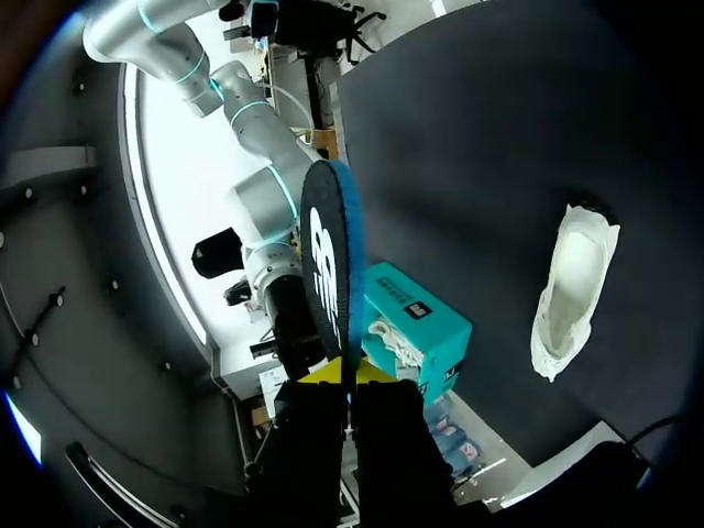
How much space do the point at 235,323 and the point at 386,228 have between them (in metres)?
3.486

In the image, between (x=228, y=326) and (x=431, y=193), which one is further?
(x=228, y=326)

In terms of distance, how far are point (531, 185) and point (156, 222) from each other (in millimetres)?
3471

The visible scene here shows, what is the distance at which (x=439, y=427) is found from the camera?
194.0 centimetres

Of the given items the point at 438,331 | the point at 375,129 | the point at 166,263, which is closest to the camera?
the point at 438,331

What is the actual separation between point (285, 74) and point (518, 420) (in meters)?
3.573

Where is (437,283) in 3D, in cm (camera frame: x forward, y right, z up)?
(57.7, 22.7, -3.6)

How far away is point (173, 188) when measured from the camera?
2.233 m

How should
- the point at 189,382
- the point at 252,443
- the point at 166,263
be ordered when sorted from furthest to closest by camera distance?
1. the point at 189,382
2. the point at 252,443
3. the point at 166,263

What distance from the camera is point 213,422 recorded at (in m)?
2.535

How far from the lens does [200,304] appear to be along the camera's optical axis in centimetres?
301.9

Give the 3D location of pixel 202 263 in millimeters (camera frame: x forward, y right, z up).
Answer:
(1844, -1361, 56)

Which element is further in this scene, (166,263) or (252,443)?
(252,443)

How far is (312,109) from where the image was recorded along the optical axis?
256.7 cm

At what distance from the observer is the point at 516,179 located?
28.4 centimetres

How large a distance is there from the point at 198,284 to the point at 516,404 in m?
3.634

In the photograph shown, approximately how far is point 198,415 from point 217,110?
176.44 inches

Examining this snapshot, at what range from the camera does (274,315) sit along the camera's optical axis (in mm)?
255

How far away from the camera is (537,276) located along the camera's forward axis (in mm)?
300

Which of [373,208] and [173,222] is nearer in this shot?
[373,208]

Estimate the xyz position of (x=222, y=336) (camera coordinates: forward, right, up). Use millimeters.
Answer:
(3393, -2148, -1123)

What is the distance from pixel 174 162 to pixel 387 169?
2.985 metres

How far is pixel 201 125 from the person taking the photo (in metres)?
2.056
